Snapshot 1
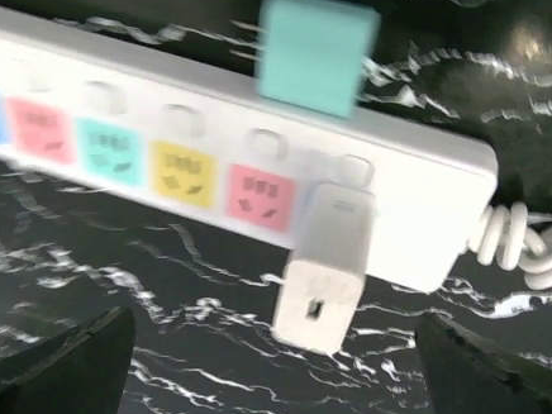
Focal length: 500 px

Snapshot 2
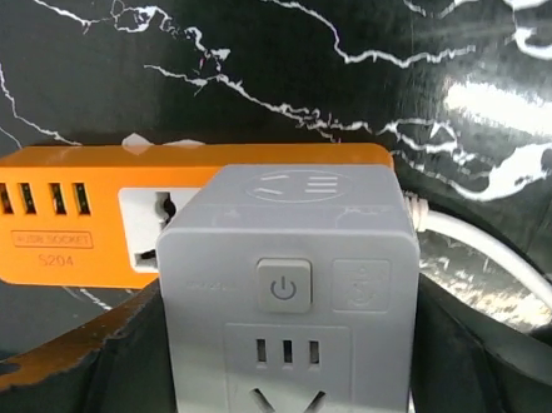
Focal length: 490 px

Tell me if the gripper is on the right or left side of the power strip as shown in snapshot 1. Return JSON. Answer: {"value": "right"}
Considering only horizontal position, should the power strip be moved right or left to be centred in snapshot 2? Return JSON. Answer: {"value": "right"}
